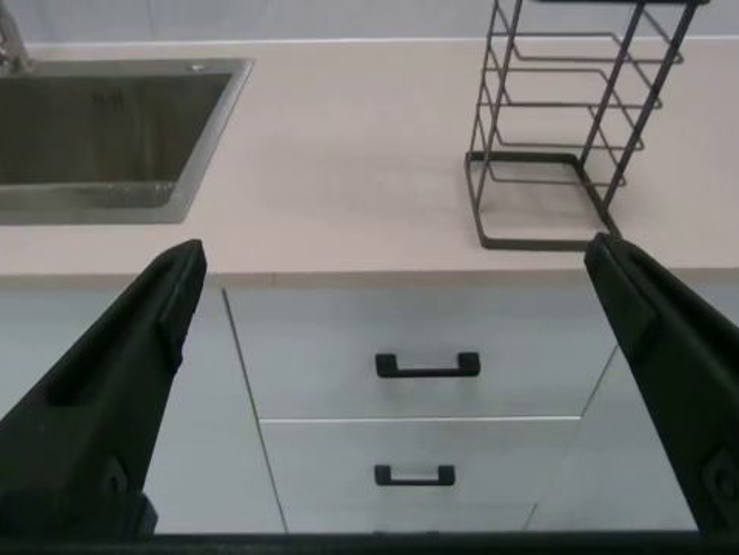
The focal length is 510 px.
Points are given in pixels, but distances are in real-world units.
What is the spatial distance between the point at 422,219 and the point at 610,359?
0.24m

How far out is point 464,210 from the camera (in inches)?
17.69

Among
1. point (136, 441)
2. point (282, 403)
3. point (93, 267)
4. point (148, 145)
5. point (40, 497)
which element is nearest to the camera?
point (40, 497)

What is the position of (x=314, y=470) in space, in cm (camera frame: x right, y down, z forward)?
(-6.8, 24.0, 62.1)

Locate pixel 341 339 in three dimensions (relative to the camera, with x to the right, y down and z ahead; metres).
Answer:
(-0.026, 0.057, 0.457)

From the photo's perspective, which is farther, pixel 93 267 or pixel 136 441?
pixel 93 267

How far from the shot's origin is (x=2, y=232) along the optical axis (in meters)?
0.42

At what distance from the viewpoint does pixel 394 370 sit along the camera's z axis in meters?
0.47

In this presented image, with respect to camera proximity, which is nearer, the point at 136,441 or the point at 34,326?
the point at 136,441

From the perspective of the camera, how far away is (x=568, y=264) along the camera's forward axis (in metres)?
0.40

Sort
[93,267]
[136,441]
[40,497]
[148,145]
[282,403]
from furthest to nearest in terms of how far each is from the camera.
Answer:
1. [148,145]
2. [282,403]
3. [93,267]
4. [136,441]
5. [40,497]

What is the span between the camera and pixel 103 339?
0.09m

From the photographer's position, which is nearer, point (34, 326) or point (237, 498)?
point (34, 326)

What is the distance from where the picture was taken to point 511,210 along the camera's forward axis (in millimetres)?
447

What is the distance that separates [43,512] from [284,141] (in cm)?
51.4

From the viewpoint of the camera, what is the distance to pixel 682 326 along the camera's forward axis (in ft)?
0.32

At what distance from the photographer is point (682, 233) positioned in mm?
433

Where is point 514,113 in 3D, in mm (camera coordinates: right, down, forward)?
(175, -197, 610)

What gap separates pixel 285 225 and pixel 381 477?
349 mm

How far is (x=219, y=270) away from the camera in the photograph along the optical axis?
38.7cm

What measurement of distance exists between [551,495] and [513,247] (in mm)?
448

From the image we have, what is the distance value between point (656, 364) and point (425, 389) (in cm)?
42.2

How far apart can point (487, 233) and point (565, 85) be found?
380 millimetres
